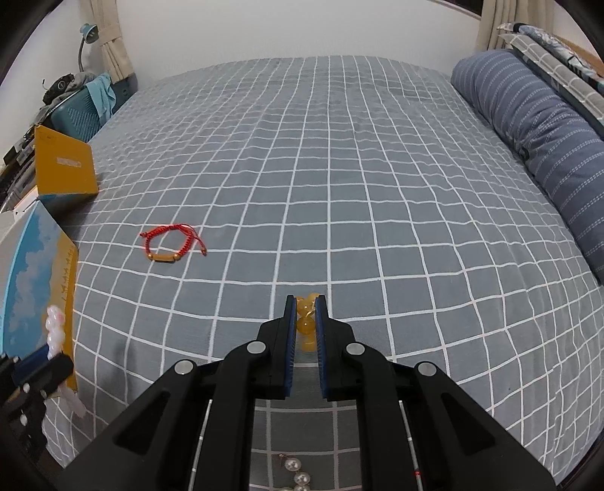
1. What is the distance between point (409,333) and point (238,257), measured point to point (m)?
0.177 m
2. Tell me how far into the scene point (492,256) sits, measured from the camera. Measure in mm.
216 mm
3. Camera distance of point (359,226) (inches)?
9.9 in
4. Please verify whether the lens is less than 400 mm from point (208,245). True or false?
true
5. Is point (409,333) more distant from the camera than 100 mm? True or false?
true
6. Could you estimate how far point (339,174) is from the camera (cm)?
31.8 cm
